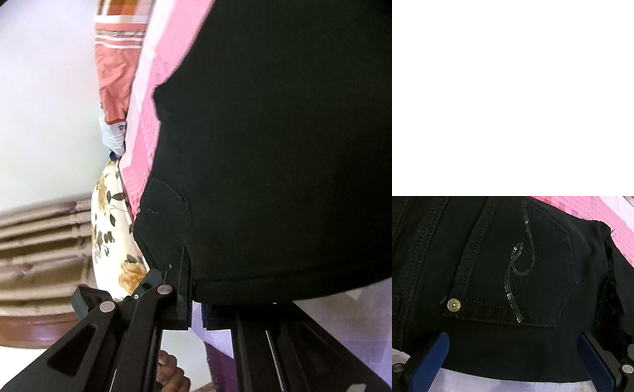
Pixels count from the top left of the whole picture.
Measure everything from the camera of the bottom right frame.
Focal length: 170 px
Estimate how far from the lens pixel 423,279 is. (Unit: mm) Leave out the unit.
Answer: 109
distance from camera to the sequinned back pocket at pixel 520,274? (Unit: mm) Leave out the unit.
Answer: 151
Camera distance of the black jeans at pixel 484,269? (Unit: mm) Leave out the unit.
Answer: 134
Need depth of pixel 553,246 from the camera. (Unit: mm) Leave out the unit.
Answer: 171
Length of the straight line joining pixel 530,294 and the sequinned back pocket at pixel 520,274? (Unit: mm) Leave out the unit.
Answer: 20
Determine the additional camera distance of pixel 567,271 over pixel 409,241. (Unit: mm) Leave out the unit.
Answer: 78
